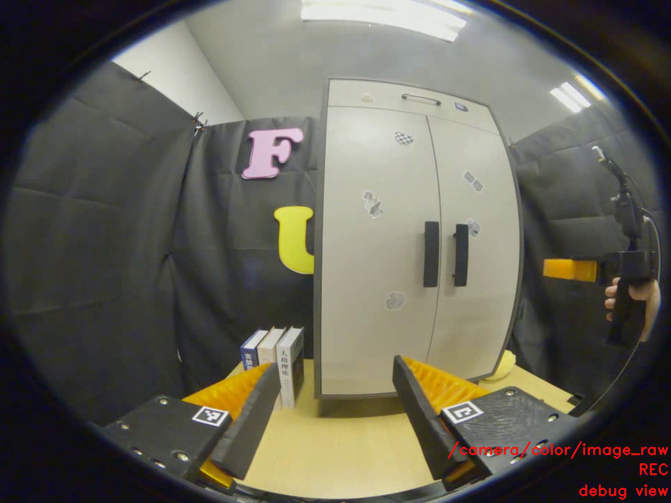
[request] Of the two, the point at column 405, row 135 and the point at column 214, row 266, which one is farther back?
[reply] the point at column 214, row 266
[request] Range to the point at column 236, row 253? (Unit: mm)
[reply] 808 mm
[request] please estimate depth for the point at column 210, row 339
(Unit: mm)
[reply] 776 mm
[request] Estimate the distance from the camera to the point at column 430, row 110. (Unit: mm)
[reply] 406 mm
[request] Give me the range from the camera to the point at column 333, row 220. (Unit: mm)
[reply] 385 mm
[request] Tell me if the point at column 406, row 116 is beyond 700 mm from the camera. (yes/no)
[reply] no
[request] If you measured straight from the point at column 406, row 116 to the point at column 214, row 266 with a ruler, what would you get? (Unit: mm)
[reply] 858 mm
